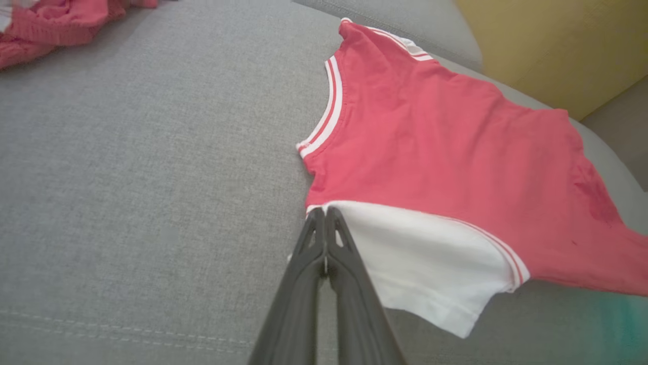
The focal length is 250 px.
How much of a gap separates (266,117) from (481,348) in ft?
0.90

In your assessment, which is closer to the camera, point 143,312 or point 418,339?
point 143,312

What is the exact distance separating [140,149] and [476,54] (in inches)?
30.36

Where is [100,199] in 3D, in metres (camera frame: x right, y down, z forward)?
(-0.151, 0.005, 0.162)

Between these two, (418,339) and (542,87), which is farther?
(542,87)

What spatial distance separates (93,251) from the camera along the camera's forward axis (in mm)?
150

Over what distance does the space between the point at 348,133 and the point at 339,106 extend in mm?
37

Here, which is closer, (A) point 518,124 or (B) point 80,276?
(B) point 80,276

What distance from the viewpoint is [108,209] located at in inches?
6.34

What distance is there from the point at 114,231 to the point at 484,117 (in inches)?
15.54

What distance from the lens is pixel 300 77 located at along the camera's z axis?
0.27m

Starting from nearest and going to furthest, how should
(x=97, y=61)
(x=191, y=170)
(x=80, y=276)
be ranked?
(x=80, y=276) < (x=191, y=170) < (x=97, y=61)

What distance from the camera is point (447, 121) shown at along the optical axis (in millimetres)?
292

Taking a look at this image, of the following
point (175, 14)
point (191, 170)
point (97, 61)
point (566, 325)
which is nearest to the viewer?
point (191, 170)

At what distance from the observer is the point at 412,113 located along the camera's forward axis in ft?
0.92

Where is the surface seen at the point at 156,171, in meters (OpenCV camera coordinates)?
(-0.123, -0.016, 0.179)

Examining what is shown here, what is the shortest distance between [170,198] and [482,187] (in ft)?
0.93

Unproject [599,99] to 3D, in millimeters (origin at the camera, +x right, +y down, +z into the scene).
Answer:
(723, -248, 608)

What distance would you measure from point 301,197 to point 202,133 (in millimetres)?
98

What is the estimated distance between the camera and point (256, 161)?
0.673 feet

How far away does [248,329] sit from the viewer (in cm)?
16.2

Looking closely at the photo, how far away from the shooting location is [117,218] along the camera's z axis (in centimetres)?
16.1

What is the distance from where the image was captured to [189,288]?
0.16m
